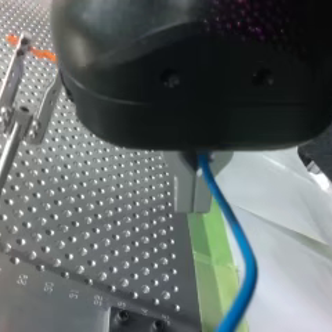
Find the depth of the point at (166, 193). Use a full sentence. Looking through the camera, the point at (166, 193) is about 49.3 cm away.
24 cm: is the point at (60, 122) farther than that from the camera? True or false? True.
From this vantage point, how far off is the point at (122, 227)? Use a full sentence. Seen from the camera, the point at (122, 227) lies at a depth of 40.8 cm.
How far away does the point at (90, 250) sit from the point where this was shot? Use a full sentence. The depth of the point at (90, 250) is 36.4 cm.
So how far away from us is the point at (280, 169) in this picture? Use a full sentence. The distance from the camera to the point at (280, 169) is 77.3 cm.
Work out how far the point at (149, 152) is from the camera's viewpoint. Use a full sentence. From the lens, the point at (149, 152) is about 54.5 cm away.
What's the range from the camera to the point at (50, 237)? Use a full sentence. The camera sees the point at (50, 237) at a depth of 35.5 cm.
